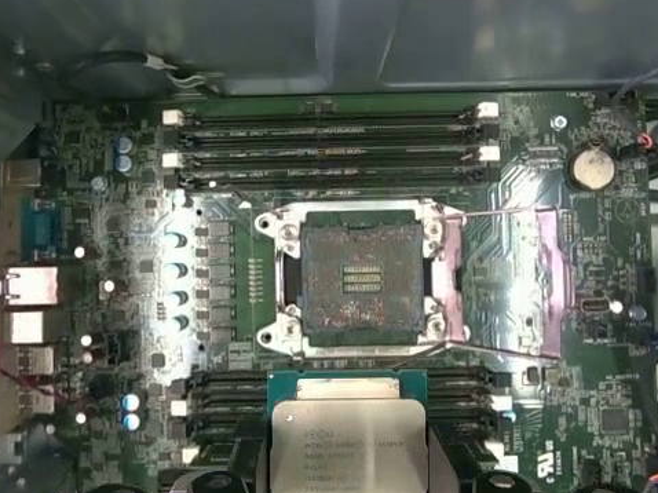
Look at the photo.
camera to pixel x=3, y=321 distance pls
That's 24.0 centimetres.
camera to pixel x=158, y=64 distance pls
That's 22.7 centimetres.
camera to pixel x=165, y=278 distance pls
That's 26.7 centimetres.
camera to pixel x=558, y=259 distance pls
That's 27.1 centimetres.
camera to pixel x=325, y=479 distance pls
That's 14.8 centimetres.
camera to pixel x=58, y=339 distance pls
That's 25.9 centimetres.
